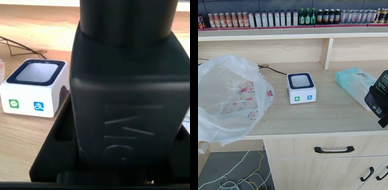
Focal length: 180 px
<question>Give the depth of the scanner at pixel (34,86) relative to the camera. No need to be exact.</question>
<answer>30 centimetres or so.</answer>
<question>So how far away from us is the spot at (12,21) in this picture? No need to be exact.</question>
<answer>Its depth is about 63 centimetres.</answer>
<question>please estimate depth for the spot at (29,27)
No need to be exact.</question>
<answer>Close to 63 centimetres.</answer>
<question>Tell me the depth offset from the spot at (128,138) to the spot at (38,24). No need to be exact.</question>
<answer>By about 55 centimetres.</answer>
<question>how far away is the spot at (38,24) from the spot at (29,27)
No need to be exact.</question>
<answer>Around 4 centimetres.</answer>
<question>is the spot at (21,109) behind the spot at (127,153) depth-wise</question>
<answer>Yep</answer>
